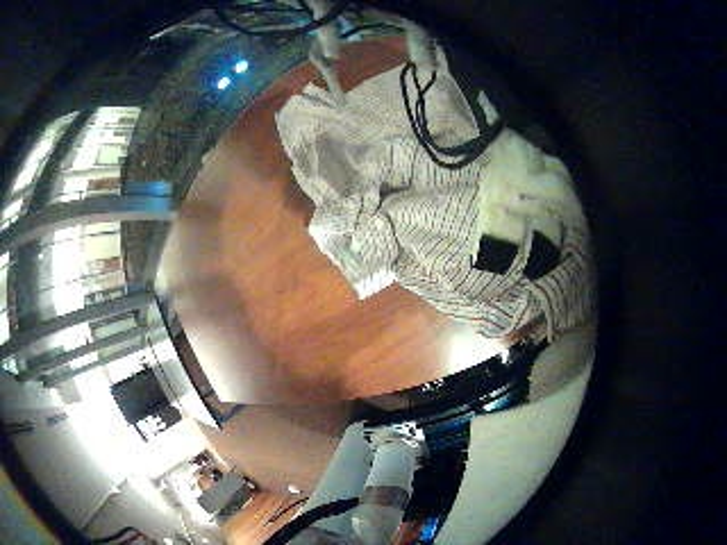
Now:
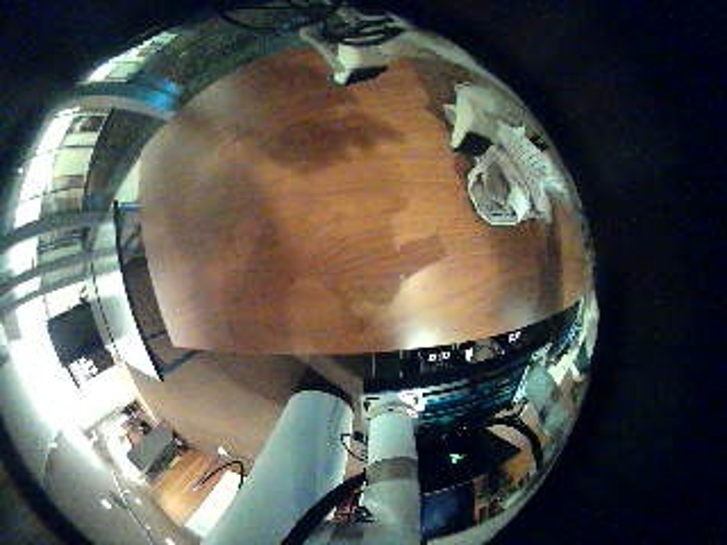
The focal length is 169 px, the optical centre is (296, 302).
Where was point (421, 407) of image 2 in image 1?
[421, 437]
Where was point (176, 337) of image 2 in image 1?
[220, 392]
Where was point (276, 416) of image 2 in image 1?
[339, 450]
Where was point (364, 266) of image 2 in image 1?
[307, 342]
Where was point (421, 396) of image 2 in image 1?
[415, 427]
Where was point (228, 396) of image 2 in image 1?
[291, 437]
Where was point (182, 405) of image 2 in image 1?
[251, 450]
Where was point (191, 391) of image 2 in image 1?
[257, 436]
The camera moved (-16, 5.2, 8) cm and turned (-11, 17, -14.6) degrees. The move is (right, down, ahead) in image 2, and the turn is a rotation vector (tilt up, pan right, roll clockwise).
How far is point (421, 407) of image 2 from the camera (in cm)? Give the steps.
Same point in image 1: (421, 437)
Lens distortion: too large to triangulate
Depth ≈ 26.7 cm
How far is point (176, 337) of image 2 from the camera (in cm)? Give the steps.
Same point in image 1: (220, 392)
Lens distortion: too large to triangulate
Depth ≈ 38.7 cm
